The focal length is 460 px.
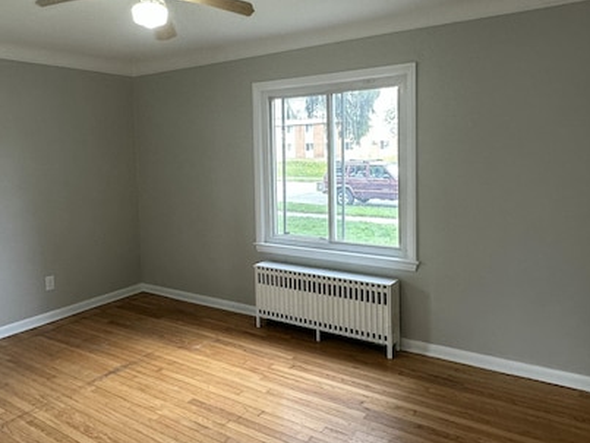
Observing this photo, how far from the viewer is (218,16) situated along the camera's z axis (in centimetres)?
306

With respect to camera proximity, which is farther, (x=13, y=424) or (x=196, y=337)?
(x=196, y=337)

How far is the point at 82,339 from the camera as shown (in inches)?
152

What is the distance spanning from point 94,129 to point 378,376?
11.2ft

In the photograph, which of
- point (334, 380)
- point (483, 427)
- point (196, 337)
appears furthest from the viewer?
point (196, 337)

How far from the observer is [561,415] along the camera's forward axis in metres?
2.72

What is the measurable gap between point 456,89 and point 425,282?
4.53 ft

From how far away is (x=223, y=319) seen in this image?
169 inches

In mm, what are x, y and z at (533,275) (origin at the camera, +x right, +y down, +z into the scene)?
(1506, 330, 3031)

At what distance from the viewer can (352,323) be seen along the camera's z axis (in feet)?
11.8

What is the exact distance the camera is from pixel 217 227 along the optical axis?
14.6 ft

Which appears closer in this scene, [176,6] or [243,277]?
[176,6]

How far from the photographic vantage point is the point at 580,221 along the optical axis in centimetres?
283

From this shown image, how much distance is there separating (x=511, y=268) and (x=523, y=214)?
36 centimetres

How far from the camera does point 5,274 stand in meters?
3.92

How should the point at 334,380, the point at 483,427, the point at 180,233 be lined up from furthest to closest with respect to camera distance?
the point at 180,233
the point at 334,380
the point at 483,427

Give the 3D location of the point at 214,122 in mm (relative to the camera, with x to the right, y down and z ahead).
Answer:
(-762, -945, 4272)

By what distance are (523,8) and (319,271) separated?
2.32m

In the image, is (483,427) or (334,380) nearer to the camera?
(483,427)

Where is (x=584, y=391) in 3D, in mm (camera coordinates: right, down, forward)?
(1739, 1006, 2962)

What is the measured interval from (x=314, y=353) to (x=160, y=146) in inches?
101

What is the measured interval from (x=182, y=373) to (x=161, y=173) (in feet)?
7.20

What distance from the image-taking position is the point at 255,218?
4.20 m
